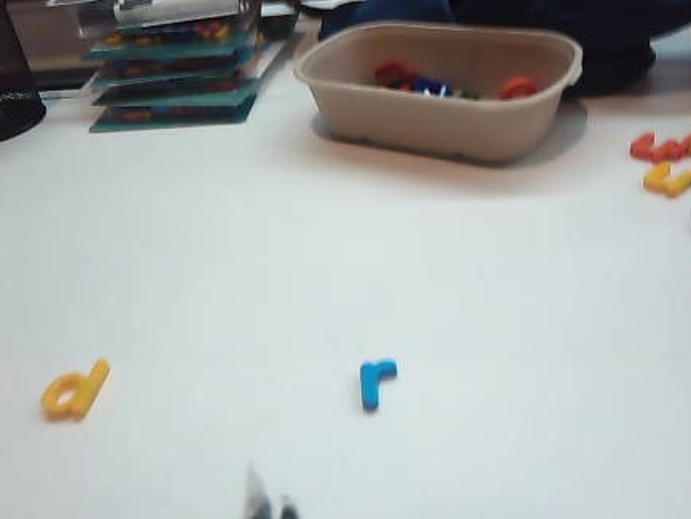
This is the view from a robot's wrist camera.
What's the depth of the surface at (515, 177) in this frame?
443mm

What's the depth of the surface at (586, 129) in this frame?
479mm

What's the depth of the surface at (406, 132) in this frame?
470mm

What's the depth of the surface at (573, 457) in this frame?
280mm

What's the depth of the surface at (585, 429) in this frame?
290mm

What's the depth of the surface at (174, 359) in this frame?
351mm

